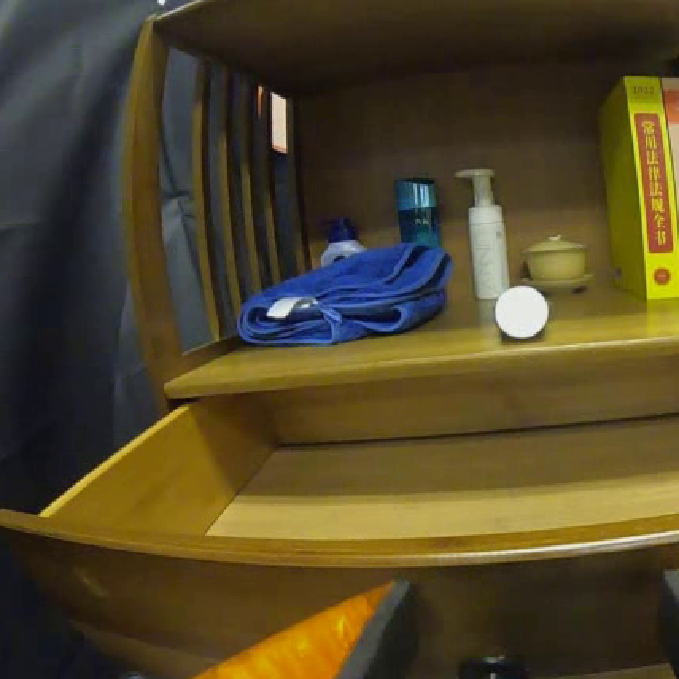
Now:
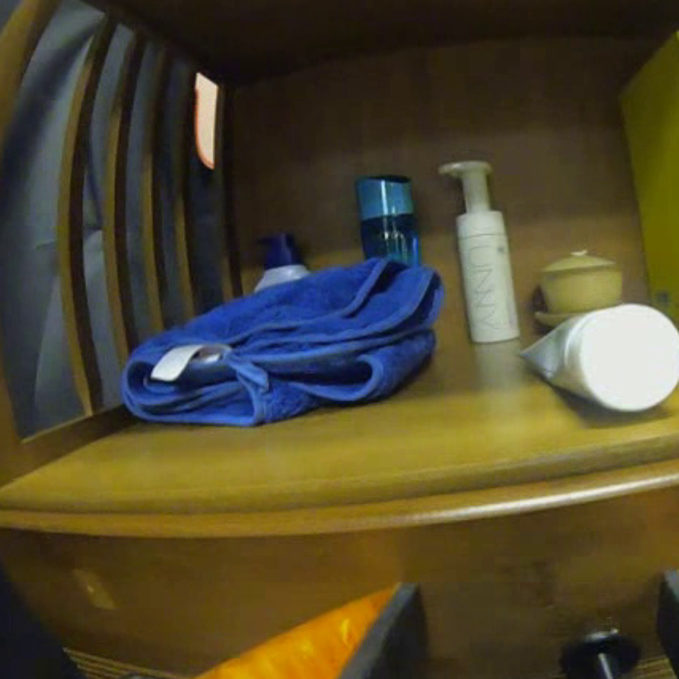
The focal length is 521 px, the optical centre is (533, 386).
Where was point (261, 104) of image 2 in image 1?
[320, 113]
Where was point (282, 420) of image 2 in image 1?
[347, 342]
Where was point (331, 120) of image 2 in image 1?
[377, 129]
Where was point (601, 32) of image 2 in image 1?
[587, 59]
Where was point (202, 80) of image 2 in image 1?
[275, 97]
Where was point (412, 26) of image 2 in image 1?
[436, 59]
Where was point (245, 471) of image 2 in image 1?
[333, 362]
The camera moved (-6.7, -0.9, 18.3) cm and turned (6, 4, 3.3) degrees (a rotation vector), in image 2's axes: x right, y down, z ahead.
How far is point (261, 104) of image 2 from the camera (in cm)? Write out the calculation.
In image 1: (320, 113)
Lens distortion: too large to triangulate
Estimated depth ≈ 41.4 cm
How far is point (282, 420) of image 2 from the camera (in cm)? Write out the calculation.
In image 1: (347, 342)
Lens distortion: too large to triangulate
Estimated depth ≈ 23.1 cm
